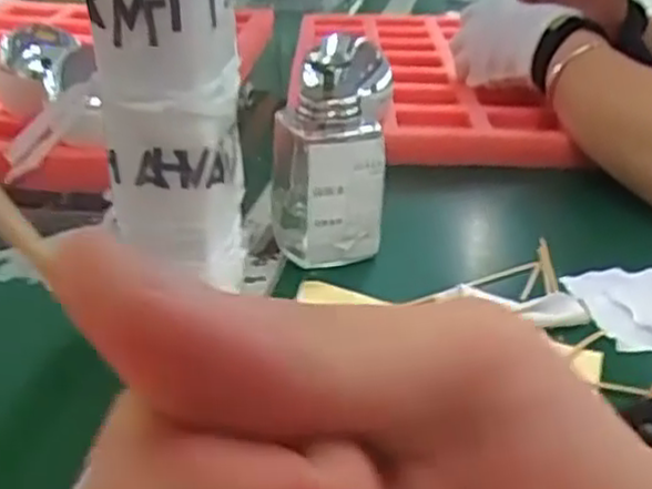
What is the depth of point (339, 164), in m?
0.455
